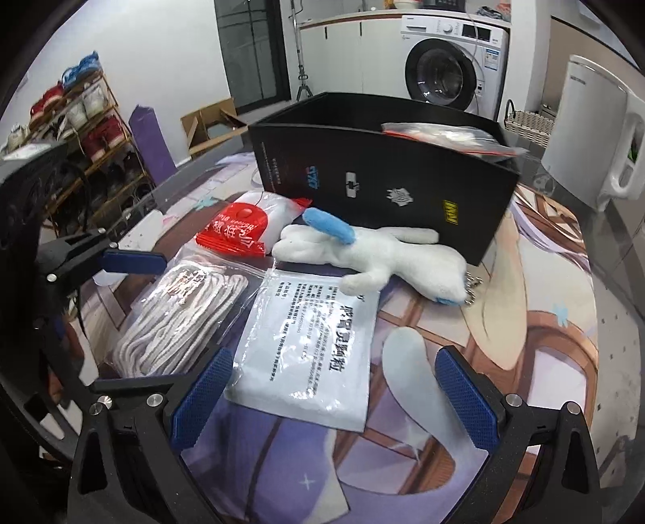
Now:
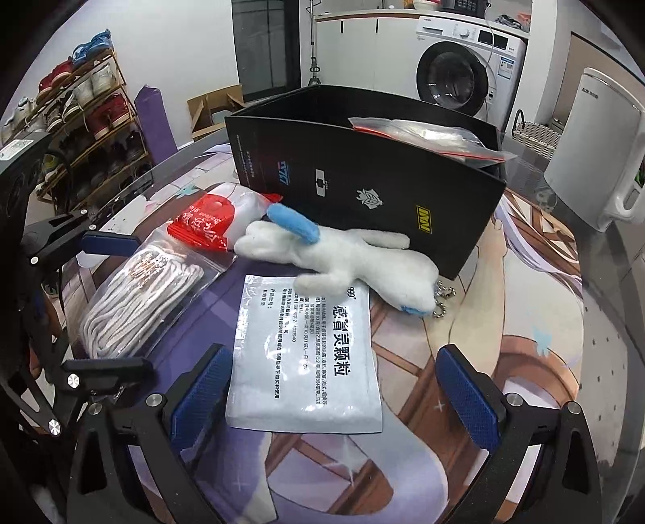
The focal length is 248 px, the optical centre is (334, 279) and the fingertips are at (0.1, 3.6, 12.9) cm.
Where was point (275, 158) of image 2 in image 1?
[303, 164]
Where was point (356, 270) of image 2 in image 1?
[392, 267]
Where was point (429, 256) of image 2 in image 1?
[456, 249]
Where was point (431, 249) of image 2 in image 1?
[457, 242]
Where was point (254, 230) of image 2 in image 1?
[289, 234]
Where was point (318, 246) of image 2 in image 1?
[355, 246]
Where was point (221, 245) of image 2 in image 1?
[259, 250]
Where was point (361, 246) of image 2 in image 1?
[395, 244]
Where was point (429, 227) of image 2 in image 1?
[456, 219]
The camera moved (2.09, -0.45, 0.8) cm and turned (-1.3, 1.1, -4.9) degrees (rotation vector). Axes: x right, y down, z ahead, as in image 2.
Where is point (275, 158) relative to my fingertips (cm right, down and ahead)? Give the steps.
Same point in image 1: (303, 164)
Lens distortion: too large to triangulate
Depth by eye ≈ 14.2 cm
Right of the camera ≈ -3.8 cm
Down from the camera ≈ -7.7 cm
Offset = (right, down, depth) - fingertips = (-3.8, -7.7, 14.2) - (0.1, 3.6, 12.9) = (-3.9, -11.3, 1.3) cm
Would the fingertips close on that exact spot? no
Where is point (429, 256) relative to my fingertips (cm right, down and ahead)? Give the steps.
Same point in image 1: (456, 249)
Lens distortion: too large to triangulate
Depth by eye ≈ 13.8 cm
Right of the camera ≈ 5.6 cm
Down from the camera ≈ -1.3 cm
Offset = (right, down, depth) - fingertips = (5.6, -1.3, 13.8) - (0.1, 3.6, 12.9) = (5.5, -4.9, 0.9) cm
Would the fingertips close on that exact spot? no
